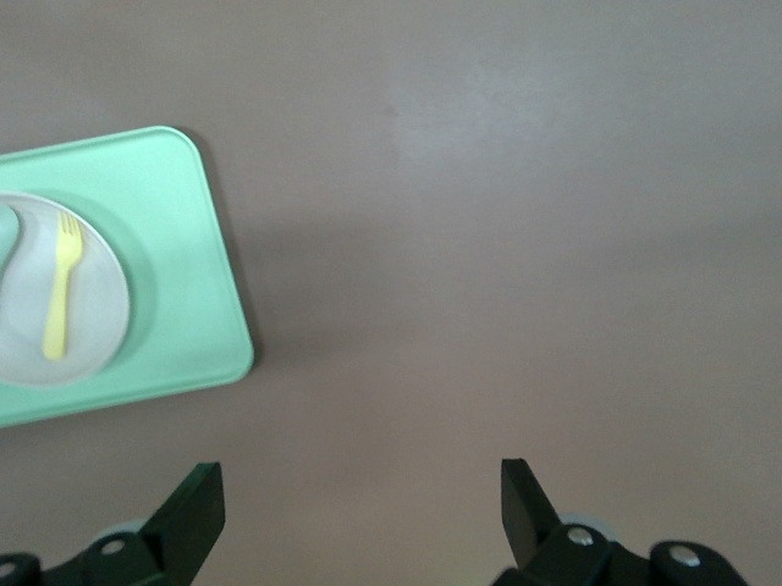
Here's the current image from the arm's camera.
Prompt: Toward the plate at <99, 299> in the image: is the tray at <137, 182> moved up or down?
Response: Down.

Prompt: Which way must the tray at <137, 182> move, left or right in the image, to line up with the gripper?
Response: Right.

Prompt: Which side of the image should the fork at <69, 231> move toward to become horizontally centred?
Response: Right.

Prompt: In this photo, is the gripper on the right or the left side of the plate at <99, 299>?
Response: Right.

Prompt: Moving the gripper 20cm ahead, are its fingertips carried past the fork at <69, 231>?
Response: Nope.

